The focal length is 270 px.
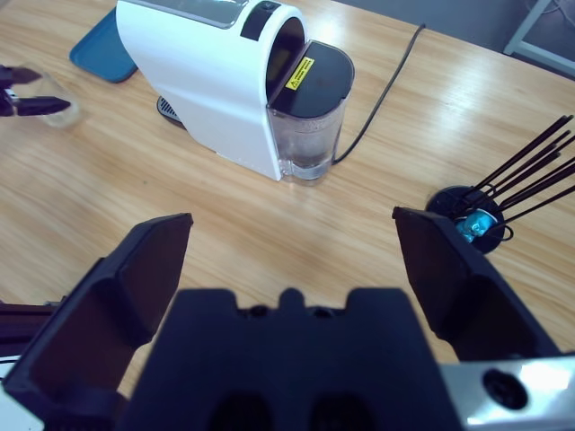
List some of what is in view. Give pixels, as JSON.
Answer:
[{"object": "cable", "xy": [379, 101]}]

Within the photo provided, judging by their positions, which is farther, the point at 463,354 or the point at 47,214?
the point at 47,214

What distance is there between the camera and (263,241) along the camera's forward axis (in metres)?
0.411

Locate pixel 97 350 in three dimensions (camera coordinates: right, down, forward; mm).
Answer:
(-51, 32, 68)

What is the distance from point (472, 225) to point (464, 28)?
71.07 inches

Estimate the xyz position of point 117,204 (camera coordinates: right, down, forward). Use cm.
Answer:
(-29.6, -3.9, 44.4)

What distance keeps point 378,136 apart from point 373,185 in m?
0.093

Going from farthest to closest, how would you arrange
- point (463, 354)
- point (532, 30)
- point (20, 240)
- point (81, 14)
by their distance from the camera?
point (532, 30) > point (81, 14) > point (20, 240) > point (463, 354)

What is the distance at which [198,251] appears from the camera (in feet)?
1.352

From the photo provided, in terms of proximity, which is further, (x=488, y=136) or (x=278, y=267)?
(x=488, y=136)

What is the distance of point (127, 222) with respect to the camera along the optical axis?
434 mm

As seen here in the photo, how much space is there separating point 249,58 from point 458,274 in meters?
0.259

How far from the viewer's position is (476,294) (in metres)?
0.072

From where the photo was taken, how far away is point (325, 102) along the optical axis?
0.277m

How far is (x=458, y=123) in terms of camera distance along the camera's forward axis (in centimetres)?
45.1

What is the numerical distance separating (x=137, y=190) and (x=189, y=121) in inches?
5.98

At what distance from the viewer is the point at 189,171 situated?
45.5cm

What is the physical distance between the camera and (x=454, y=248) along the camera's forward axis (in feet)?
0.259
